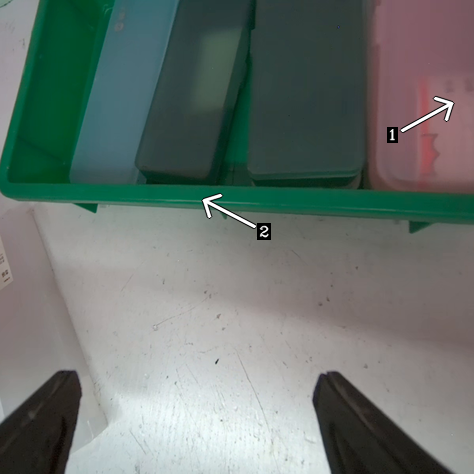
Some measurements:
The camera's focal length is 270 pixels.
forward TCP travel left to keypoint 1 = 11 centimetres
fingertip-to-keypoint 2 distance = 10 centimetres
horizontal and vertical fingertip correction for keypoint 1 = right: 14 centimetres; up: 8 centimetres
